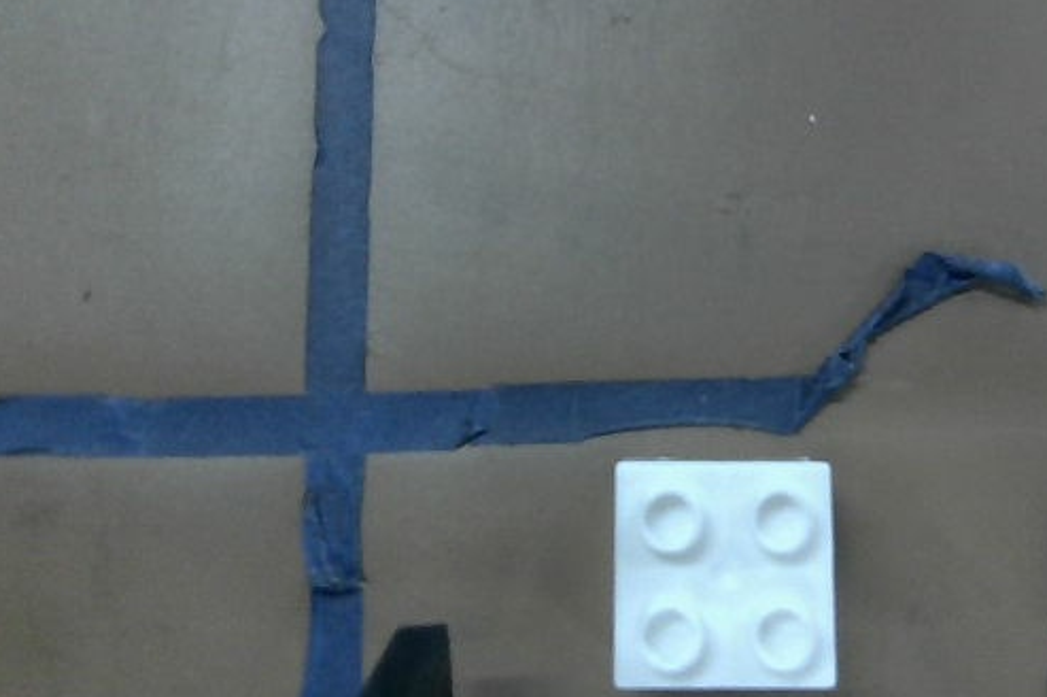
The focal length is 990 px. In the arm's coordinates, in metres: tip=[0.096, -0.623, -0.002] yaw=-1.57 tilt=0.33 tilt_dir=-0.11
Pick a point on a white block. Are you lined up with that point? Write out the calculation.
White block: pixel (723, 591)
Going straight down, the gripper lands at: (745, 644)
Gap right in the image ≈ -0.005 m
Gap up in the image ≈ 0.010 m
Image right, in the arm's axes = (cos(yaw), sin(yaw)) = (cos(-1.57), sin(-1.57)) = (0.001, -1.000)
Image up, in the arm's axes = (-sin(yaw), cos(yaw)) = (1.000, 0.001)
Move = gap right * image right + gap up * image up = -0.005 * (0.001, -1.000) + 0.010 * (1.000, 0.001) = (0.010, 0.005) m
Target = tip + move = (0.096, -0.623) + (0.010, 0.005) = (0.106, -0.618) m
Length of the move = sqrt(0.010^2 + 0.005^2) = 0.011 m
Lined up (within 0.02 m)? 0.011 < 0.02, so yes
